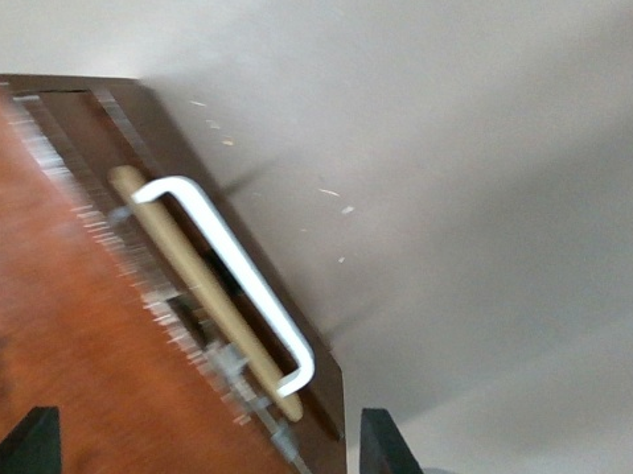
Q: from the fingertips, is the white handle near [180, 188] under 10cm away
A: no
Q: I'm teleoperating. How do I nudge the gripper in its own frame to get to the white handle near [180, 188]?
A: 2.9cm left, 7.3cm up, 15.9cm forward
